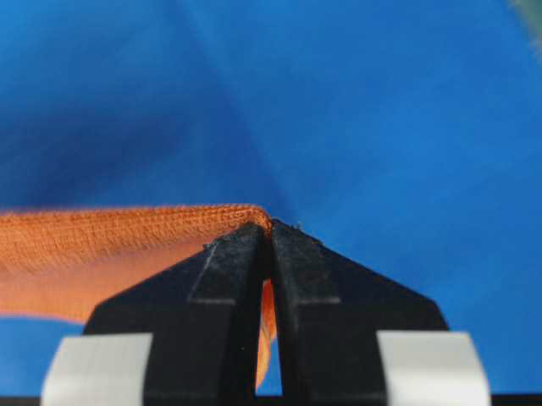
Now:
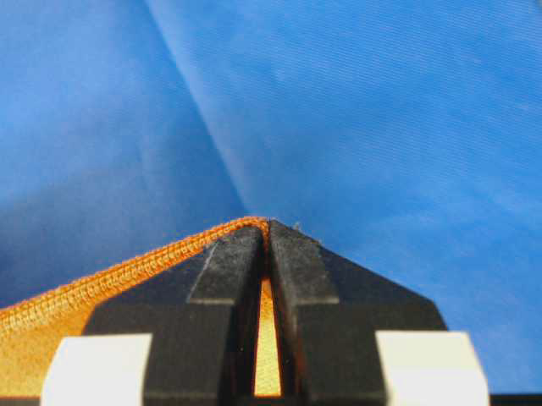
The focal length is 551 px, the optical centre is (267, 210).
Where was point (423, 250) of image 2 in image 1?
[439, 206]
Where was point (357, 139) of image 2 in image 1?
[381, 121]
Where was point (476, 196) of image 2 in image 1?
[480, 162]
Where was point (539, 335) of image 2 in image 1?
[538, 270]
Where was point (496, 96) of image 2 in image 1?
[494, 82]
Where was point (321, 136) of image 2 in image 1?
[351, 120]
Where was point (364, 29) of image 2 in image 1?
[382, 34]
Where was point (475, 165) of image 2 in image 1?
[479, 137]
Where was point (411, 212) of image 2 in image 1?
[427, 176]
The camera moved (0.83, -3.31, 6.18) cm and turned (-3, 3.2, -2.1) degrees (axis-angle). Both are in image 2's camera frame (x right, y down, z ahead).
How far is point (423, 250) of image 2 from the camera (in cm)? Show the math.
Same point in image 1: (439, 206)
Lens distortion: small
With the camera's turn undone = (439, 206) rotated by (3, -3.2, 2.1) degrees = (407, 183)
Shift in y = 183 - 250 = -67 px
Pixels from centre = 183 - 210 = -27 px
Depth = (focal length * move down - pixels from centre * move ahead) / shift = (551 * (-3.31) - (-27) * 6.18) / (-67) = (-1823.81 - (-166.86)) / (-67) = -1656.95 / (-67) = 24.7 cm
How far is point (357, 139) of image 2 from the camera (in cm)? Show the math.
Same point in image 1: (381, 121)
Lens distortion: small
With the camera's turn undone = (381, 121) rotated by (3, -3.2, 2.1) degrees = (354, 96)
Shift in y = 96 - 139 = -43 px
Pixels from centre = 96 - 210 = -114 px
Depth = (focal length * move down - pixels from centre * move ahead) / shift = (551 * (-3.31) - (-114) * 6.18) / (-43) = (-1823.81 - (-704.52)) / (-43) = -1119.29 / (-43) = 26.0 cm
